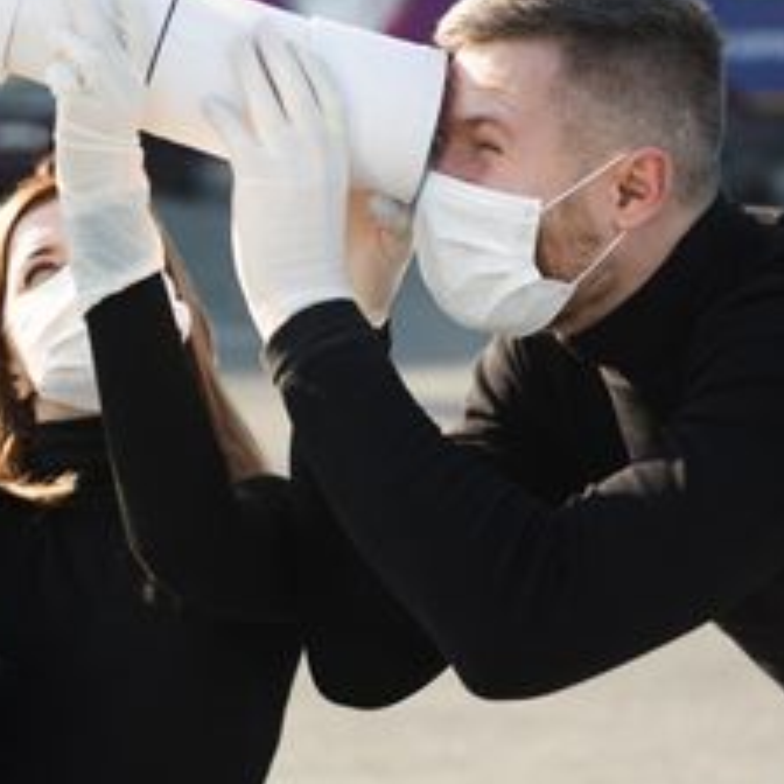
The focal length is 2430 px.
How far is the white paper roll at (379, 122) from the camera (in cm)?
210.0
